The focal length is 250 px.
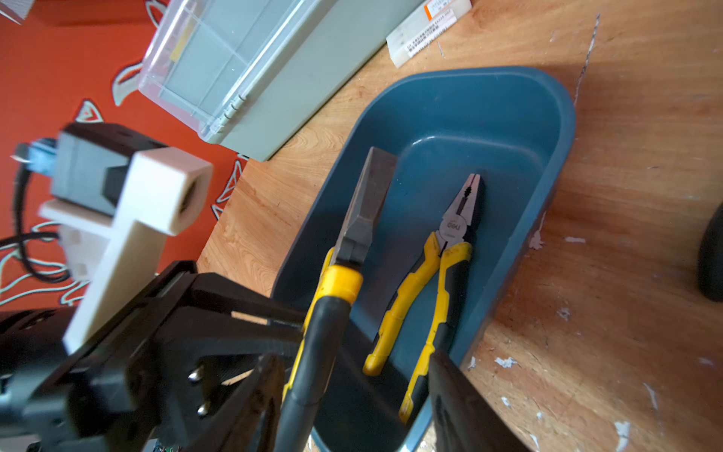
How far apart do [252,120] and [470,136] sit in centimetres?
34.4

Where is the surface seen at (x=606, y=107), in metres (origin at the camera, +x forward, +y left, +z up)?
(0.171, -0.171, 0.071)

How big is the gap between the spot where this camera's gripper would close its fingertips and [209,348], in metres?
0.077

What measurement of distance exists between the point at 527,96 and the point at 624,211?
8.5cm

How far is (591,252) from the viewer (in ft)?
0.498

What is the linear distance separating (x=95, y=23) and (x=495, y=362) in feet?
2.305

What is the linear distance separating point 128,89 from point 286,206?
0.379 m

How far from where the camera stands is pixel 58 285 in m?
0.487

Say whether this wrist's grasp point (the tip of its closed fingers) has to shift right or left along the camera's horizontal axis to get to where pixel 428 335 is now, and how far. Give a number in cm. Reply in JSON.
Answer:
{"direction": "right", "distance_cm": 5.6}

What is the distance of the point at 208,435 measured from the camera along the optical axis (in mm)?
60

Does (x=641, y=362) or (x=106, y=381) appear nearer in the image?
(x=106, y=381)

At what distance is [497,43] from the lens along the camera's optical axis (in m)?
0.245

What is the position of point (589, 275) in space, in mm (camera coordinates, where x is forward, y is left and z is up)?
(149, -139, -30)

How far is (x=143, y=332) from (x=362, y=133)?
0.211 m

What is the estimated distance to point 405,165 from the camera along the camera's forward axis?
0.266m

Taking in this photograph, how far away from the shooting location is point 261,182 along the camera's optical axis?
498 millimetres

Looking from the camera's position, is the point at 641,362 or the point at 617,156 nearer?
the point at 641,362

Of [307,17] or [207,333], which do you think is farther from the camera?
[307,17]

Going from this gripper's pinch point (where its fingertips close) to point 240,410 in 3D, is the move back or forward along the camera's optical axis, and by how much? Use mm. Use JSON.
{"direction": "back", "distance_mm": 28}

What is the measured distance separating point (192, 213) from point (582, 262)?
221 millimetres

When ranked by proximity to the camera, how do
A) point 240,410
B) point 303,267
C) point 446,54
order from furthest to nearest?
1. point 446,54
2. point 303,267
3. point 240,410

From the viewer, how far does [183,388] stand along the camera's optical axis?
0.412 feet

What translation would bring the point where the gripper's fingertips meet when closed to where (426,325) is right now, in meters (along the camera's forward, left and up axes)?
(0.103, -0.055, -0.025)

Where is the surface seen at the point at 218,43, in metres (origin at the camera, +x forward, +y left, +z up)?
(0.327, 0.176, 0.214)

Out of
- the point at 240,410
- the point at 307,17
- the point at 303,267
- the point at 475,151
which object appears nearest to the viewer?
the point at 240,410

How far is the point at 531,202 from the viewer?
4.84 inches

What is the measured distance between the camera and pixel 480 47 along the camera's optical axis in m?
0.258
